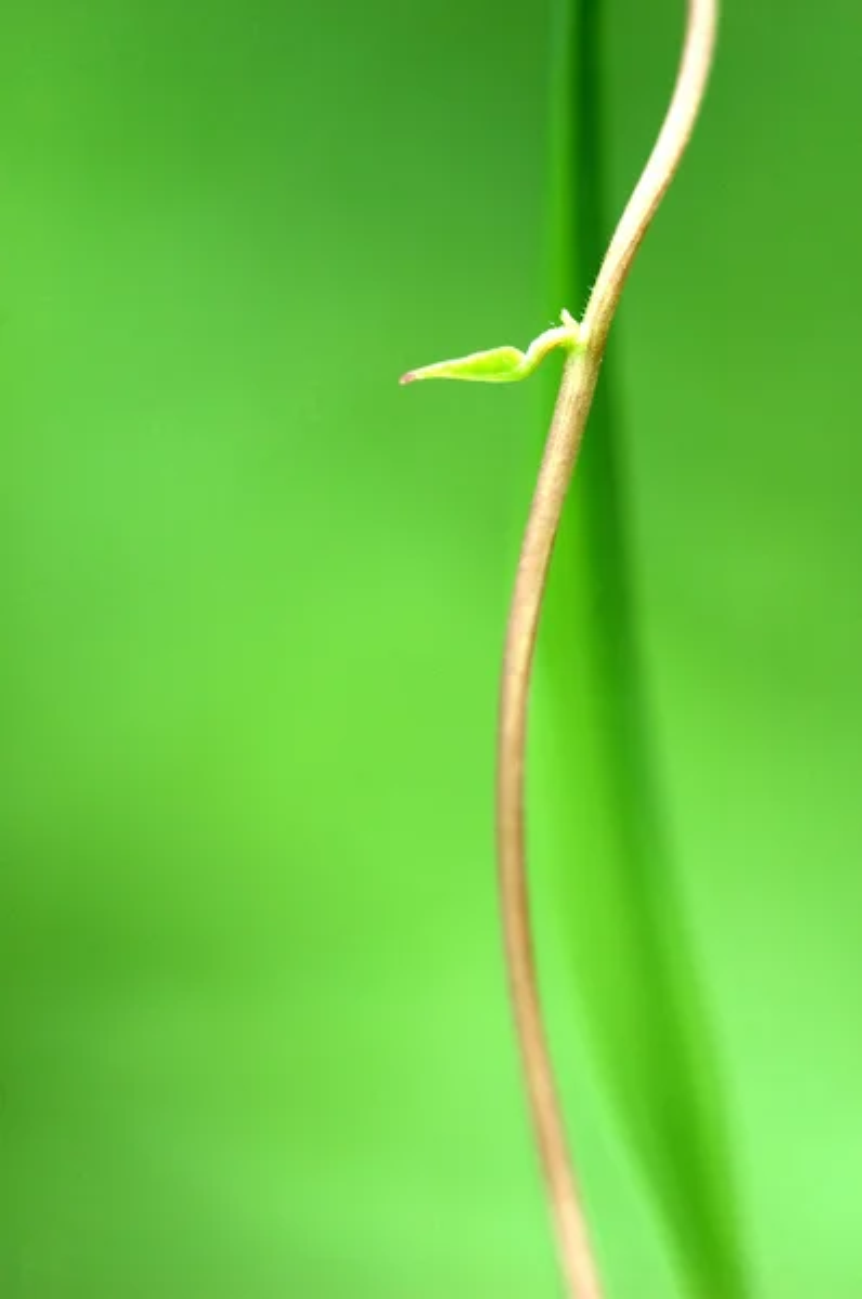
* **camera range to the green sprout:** 0.14 meters
